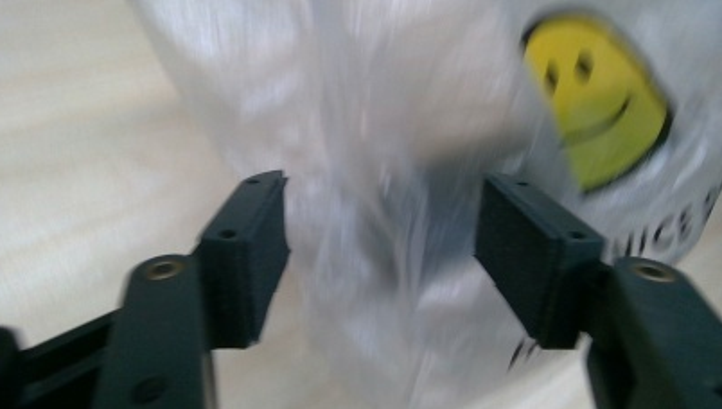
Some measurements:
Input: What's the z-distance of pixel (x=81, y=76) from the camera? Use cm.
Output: 21.4 cm
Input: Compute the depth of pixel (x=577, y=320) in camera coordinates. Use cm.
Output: 8.1 cm
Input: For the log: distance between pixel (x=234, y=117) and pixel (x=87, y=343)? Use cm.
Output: 15.9 cm
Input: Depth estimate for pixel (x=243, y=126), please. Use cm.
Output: 20.5 cm
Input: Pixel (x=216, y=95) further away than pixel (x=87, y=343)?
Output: yes
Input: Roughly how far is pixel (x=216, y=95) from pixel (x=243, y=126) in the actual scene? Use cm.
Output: 2.1 cm
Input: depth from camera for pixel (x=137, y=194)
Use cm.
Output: 19.5 cm
